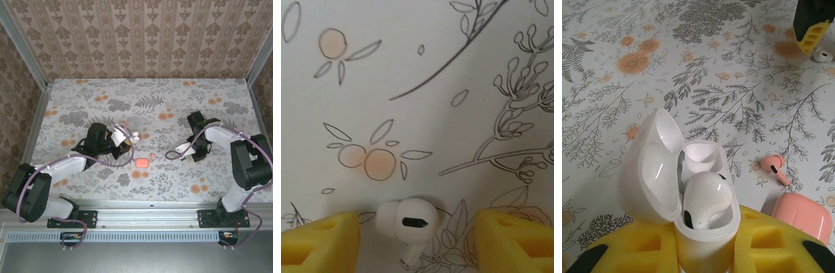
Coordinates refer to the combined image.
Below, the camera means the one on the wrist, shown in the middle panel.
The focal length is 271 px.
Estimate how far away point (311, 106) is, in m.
0.084
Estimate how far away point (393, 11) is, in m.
0.075
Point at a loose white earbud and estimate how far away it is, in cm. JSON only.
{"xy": [404, 220], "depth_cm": 9.0}
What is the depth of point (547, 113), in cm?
9.1
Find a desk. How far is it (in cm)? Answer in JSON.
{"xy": [418, 38], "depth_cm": 7.8}
